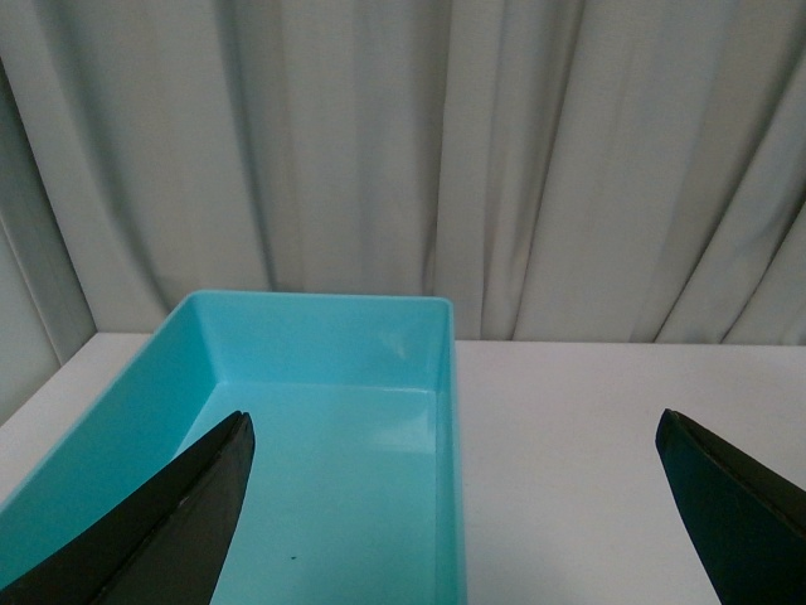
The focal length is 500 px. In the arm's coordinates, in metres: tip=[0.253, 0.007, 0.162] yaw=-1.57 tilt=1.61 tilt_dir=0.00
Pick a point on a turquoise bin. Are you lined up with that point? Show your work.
Turquoise bin: pixel (343, 378)
Where the gripper would land, going straight down: below the picture
Gap right in the picture ≈ -0.060 m
Gap up in the picture ≈ 0.322 m
Picture right, in the arm's axes = (cos(yaw), sin(yaw)) = (cos(-1.57), sin(-1.57)) = (0.001, -1.000)
Picture up, in the arm's axes = (-sin(yaw), cos(yaw)) = (1.000, 0.001)
Move = gap right * picture right + gap up * picture up = -0.060 * (0.001, -1.000) + 0.322 * (1.000, 0.001) = (0.322, 0.060) m
Goal = tip + move = (0.253, 0.007) + (0.322, 0.060) = (0.575, 0.067) m
Length of the move = sqrt(0.322^2 + 0.060^2) = 0.328 m
Lined up (within 0.02 m)? 0.328 >= 0.02, so no
